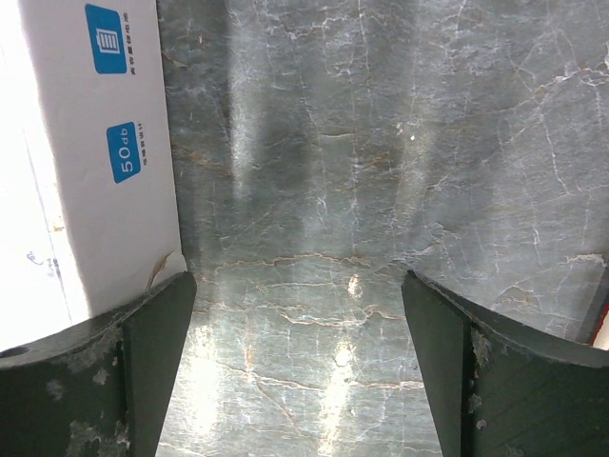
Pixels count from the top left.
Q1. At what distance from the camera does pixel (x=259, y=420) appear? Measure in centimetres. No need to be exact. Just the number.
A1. 19

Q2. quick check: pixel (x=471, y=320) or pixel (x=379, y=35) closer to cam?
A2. pixel (x=471, y=320)

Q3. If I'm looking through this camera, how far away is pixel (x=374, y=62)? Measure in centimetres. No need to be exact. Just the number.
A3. 12

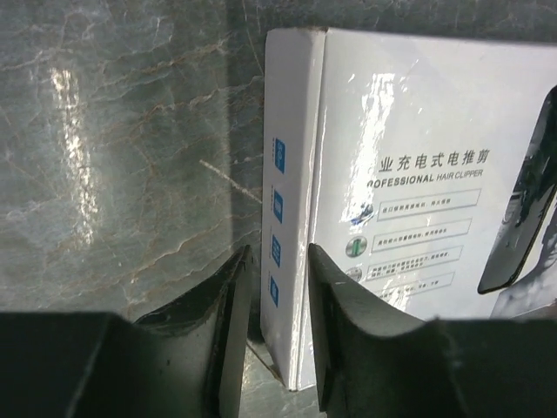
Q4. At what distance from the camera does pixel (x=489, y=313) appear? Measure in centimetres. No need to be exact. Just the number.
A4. 28

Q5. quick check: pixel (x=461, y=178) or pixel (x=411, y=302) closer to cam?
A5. pixel (x=461, y=178)

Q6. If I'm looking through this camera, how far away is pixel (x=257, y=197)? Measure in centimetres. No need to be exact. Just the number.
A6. 22

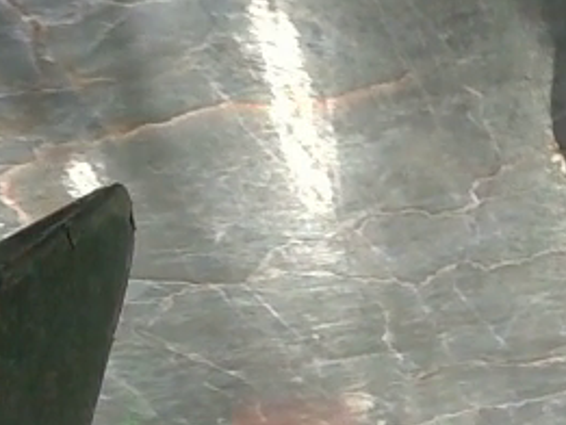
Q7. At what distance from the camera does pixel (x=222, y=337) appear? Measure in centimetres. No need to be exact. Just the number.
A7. 22

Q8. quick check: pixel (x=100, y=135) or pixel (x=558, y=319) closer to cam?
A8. pixel (x=100, y=135)

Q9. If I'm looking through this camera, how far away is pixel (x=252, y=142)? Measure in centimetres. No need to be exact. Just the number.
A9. 16

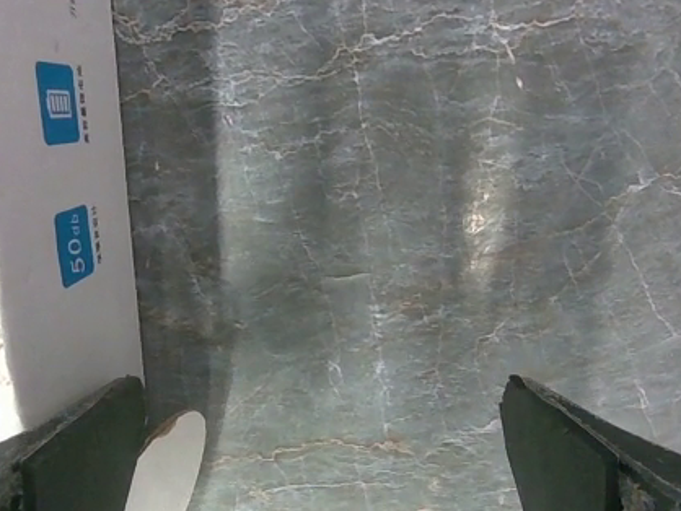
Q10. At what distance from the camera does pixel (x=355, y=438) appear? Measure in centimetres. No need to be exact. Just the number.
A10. 18

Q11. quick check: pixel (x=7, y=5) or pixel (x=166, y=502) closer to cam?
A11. pixel (x=7, y=5)

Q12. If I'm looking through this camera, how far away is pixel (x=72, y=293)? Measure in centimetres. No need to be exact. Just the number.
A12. 14

